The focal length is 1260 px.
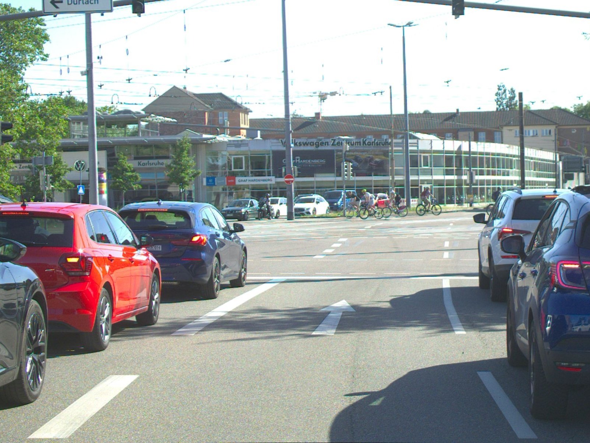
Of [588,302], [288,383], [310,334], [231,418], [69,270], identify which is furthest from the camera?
[310,334]

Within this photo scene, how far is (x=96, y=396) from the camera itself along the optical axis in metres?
9.59

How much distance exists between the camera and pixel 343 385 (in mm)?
10204

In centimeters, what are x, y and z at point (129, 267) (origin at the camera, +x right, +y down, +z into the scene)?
(-167, 46, 1279)

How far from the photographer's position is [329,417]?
8802 millimetres

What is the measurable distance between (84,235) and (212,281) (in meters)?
6.33

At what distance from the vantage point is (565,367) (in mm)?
8025

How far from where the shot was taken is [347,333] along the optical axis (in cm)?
1399

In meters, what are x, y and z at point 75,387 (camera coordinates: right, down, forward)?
(-1.74, 1.31, 10.03)

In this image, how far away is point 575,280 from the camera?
8.02m

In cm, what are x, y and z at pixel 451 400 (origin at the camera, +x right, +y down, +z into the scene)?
(118, 134, 950)

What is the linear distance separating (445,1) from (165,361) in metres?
17.4

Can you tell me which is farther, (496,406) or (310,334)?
(310,334)

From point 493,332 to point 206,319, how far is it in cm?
359

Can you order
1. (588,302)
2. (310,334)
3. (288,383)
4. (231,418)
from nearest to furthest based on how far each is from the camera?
1. (588,302)
2. (231,418)
3. (288,383)
4. (310,334)

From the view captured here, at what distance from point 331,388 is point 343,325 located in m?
4.93

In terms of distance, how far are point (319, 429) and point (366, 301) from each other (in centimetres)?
1033

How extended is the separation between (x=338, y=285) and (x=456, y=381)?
1156 cm

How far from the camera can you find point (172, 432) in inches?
323

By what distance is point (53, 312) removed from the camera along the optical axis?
9665 mm

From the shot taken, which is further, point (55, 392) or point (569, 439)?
point (55, 392)

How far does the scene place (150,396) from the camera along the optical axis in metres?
9.66

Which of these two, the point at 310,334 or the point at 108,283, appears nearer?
the point at 108,283
